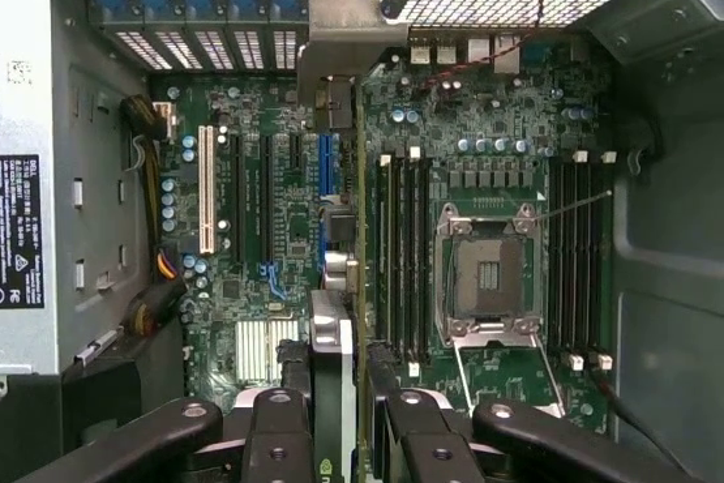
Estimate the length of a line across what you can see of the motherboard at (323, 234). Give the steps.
Actual span ~ 31.8 cm
Edge pixels: (163, 234), (609, 234)
Span in the image = 609 - 163 = 446 px
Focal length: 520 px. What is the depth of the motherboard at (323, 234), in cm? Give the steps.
Distance from the camera = focal length * actual span / span in the image = 520 * 31.8 / 446 = 37.1 cm
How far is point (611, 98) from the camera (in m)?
0.364
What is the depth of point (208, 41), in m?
0.281
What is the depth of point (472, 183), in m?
0.360
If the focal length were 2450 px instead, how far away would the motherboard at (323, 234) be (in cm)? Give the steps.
Distance from the camera = focal length * actual span / span in the image = 2450 * 31.8 / 446 = 174.7 cm
